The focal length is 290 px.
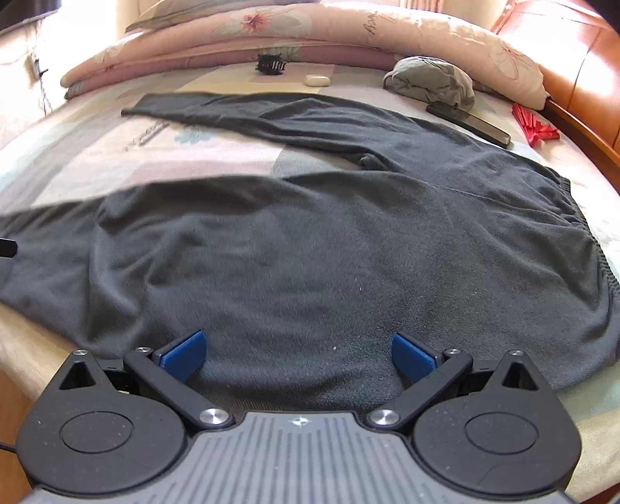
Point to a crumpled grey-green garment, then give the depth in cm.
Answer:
(430, 78), 42.8 cm

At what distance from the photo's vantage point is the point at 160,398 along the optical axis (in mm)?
64

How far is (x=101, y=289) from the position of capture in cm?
16.7

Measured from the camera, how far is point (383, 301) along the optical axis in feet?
0.563

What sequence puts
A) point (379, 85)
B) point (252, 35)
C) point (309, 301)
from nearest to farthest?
point (309, 301) → point (379, 85) → point (252, 35)

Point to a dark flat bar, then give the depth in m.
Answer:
(469,124), 0.389 m

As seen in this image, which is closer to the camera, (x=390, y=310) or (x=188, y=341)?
(x=188, y=341)

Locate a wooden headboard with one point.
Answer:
(581, 78)

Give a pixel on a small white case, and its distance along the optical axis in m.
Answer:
[317, 80], 0.491 m

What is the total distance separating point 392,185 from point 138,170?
0.283 metres

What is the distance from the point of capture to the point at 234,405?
135mm

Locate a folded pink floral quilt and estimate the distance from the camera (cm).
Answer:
[310,30], 59.8 cm

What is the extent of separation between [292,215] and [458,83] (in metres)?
0.502

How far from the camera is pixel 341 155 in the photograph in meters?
0.288

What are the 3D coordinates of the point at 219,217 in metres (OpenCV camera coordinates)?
(-0.065, -0.039, 0.221)

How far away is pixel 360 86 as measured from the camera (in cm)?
50.9

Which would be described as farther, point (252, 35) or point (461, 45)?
point (252, 35)

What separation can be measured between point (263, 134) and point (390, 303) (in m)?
0.261

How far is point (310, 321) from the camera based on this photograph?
0.164 m

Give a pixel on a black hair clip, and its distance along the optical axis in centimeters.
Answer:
(271, 64), 57.9 centimeters

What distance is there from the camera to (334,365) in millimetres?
144

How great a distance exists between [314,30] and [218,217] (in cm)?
71.6

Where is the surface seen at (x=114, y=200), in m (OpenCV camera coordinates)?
(-0.178, -0.063, 0.230)
